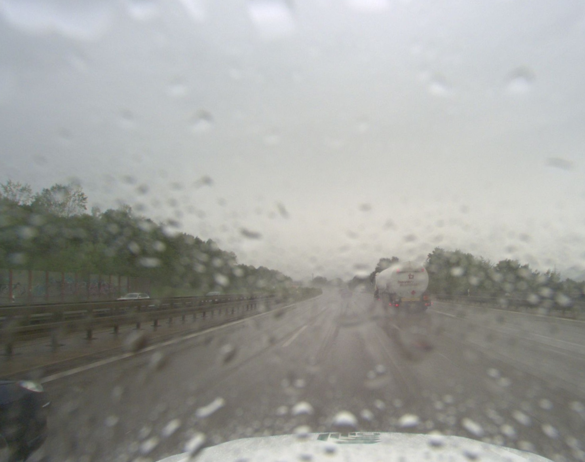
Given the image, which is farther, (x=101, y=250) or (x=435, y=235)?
(x=101, y=250)

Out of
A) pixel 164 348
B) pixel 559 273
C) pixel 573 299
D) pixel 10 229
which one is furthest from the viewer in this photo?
pixel 10 229

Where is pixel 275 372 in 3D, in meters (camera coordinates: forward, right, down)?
(7.20, -0.30, 2.68)

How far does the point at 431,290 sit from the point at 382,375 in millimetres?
16904

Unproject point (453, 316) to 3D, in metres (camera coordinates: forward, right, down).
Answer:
(21.20, 9.58, 4.90)

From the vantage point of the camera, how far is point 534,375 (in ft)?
19.3

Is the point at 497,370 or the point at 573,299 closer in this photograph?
the point at 497,370

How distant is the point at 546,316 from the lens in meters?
17.2

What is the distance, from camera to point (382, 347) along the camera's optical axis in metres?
21.9

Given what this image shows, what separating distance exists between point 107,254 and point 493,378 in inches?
2543

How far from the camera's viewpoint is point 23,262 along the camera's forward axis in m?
56.5

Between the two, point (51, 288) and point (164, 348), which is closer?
point (164, 348)

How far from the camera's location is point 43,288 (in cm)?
3952

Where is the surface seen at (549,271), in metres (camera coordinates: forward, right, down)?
(48.99, 36.02, 5.28)

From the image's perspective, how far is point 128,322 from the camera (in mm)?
12962

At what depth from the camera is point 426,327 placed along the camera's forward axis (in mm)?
21541

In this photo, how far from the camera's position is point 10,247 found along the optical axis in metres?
55.3

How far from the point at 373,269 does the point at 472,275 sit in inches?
1506

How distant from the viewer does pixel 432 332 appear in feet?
70.1

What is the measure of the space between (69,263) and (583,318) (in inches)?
2433

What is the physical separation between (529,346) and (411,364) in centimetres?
1343

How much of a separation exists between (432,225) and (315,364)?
54.7 feet

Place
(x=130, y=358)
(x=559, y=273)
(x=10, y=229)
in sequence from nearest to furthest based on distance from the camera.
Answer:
1. (x=130, y=358)
2. (x=559, y=273)
3. (x=10, y=229)
